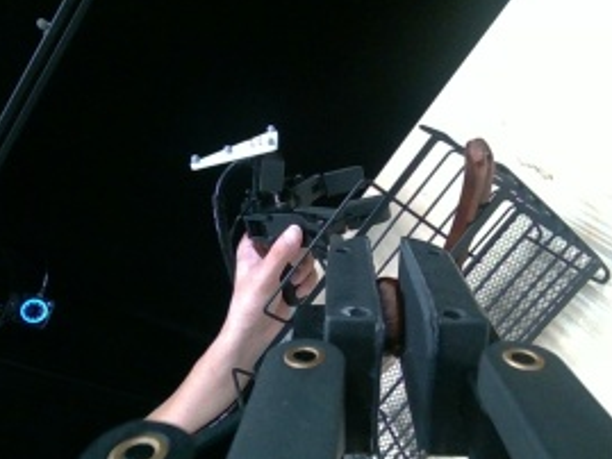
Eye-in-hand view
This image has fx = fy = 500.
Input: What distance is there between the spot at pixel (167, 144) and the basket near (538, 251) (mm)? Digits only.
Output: 884
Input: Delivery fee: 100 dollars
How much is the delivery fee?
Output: 100 dollars
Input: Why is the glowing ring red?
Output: It isn't red; it glows blue.
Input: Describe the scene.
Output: Dark gripper jaws reach toward a black wire basket with brown handles, beside a pale surface. A person's hand holds another black device with a white strip attached. Most of the background is very dark, with a glowing ring off to the left.
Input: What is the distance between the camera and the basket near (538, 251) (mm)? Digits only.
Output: 348
